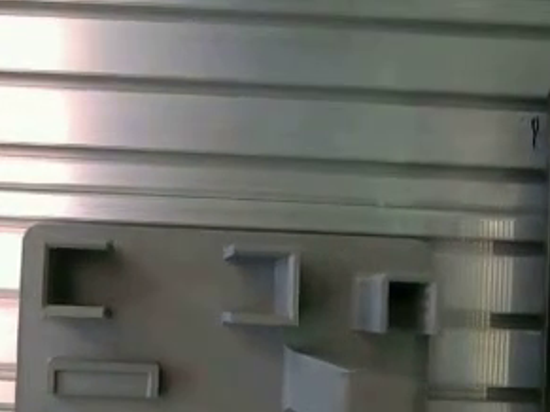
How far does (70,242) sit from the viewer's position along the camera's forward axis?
35.7 centimetres

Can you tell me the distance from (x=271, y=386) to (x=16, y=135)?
19.3 centimetres

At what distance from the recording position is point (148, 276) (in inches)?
15.46

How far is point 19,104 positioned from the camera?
15.72 inches

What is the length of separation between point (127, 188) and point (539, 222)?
22.6cm

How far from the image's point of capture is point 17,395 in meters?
0.373

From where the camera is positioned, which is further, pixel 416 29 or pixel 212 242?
pixel 416 29

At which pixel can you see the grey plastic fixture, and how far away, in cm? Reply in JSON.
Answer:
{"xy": [223, 361], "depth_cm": 39.4}

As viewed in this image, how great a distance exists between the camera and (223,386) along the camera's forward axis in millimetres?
392

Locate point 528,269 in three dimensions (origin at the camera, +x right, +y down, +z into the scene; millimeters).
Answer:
(136, 36, 435)

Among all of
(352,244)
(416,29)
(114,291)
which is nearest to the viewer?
(114,291)

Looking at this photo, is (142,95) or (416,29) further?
(416,29)

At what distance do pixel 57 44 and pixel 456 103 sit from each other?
22.3cm

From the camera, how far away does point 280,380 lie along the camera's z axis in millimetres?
398

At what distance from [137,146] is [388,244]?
0.145 m

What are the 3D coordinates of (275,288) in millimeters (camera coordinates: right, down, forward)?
(-1, 44, 401)

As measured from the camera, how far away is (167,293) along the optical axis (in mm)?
393

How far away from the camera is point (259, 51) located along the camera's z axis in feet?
1.393
